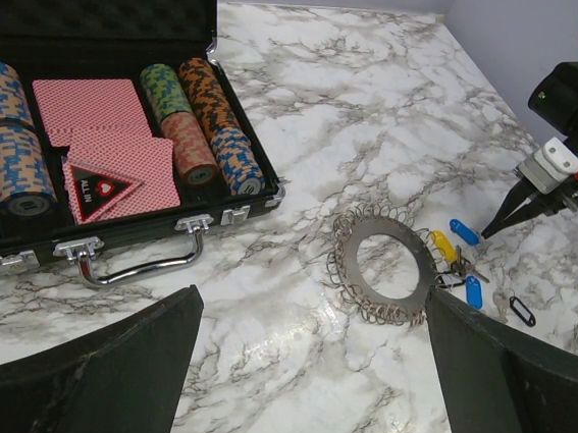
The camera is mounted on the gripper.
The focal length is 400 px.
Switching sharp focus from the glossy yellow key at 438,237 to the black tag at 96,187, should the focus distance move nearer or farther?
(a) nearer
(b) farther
(a) nearer
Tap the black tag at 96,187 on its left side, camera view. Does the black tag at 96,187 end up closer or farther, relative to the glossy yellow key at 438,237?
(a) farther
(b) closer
(b) closer
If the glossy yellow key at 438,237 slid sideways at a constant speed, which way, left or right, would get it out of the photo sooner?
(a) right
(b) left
(a) right
